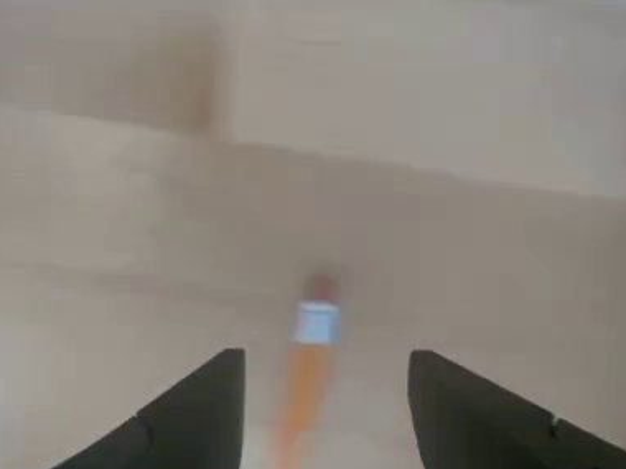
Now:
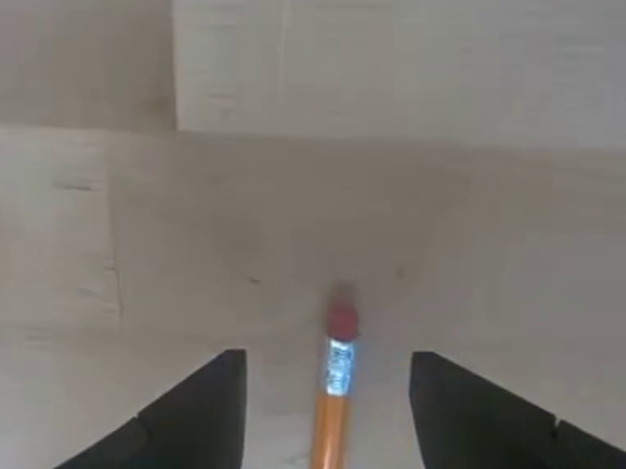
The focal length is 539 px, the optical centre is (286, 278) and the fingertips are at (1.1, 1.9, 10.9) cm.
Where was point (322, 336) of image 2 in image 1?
[306, 299]
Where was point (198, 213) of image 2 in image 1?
[219, 199]
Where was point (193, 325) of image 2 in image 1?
[202, 281]
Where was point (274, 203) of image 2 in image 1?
[278, 197]
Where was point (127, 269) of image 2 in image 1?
[158, 235]
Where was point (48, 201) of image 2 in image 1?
[108, 179]
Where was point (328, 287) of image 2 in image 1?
[313, 262]
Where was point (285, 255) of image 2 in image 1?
[282, 236]
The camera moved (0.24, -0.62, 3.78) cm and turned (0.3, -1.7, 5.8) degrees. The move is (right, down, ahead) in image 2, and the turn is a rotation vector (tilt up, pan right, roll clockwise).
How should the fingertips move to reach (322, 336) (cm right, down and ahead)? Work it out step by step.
Same point in image 1: (306, 299)
Lens distortion: small
Without the rotation = (306, 299) rotated by (-0.3, 1.7, -5.8) degrees = (324, 299)
Shift in y = 299 - 336 = -37 px
Pixels from centre = 299 - 278 = 21 px
Depth = (focal length · move down - pixels from centre · move ahead) / shift = (539 · (-0.62) - 21 · 3.78) / (-37) = (-334.18 - 79.38) / (-37) = -413.56 / (-37) = 11.2 cm
Right of the camera = (x - centre x) · depth / focal length = (322 - 286) · 11.2 / 539 = 0.7 cm
Down from the camera = (y - centre y) · depth / focal length = (336 - 278) · 11.2 / 539 = 1.2 cm
From the fingertips = (right, down, depth) - fingertips = (0.7, 1.2, 11.2) - (1.1, 1.9, 10.9) = (-0.4, -0.7, 0.3) cm
Would the fingertips close on that exact spot? yes
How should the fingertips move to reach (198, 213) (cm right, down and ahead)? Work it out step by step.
Same point in image 1: (219, 199)
Lens distortion: small
Without the rotation = (219, 199) rotated by (-0.3, 1.7, -5.8) degrees = (228, 208)
Shift in x = 228 - 198 = 30 px
Pixels from centre = 228 - 286 = -58 px
Depth = (focal length · move right - pixels from centre · move ahead) / shift = (539 · 0.24 - (-58) · 3.78) / 30 = (129.36 - (-219.24)) / 30 = 348.6 / 30 = 11.6 cm
Right of the camera = (x - centre x) · depth / focal length = (198 - 286) · 11.6 / 539 = -1.9 cm
Down from the camera = (y - centre y) · depth / focal length = (213 - 278) · 11.6 / 539 = -1.4 cm
From the fingertips = (right, down, depth) - fingertips = (-1.9, -1.4, 11.6) - (1.1, 1.9, 10.9) = (-3.0, -3.3, 0.7) cm
Would the fingertips close on that exact spot? no
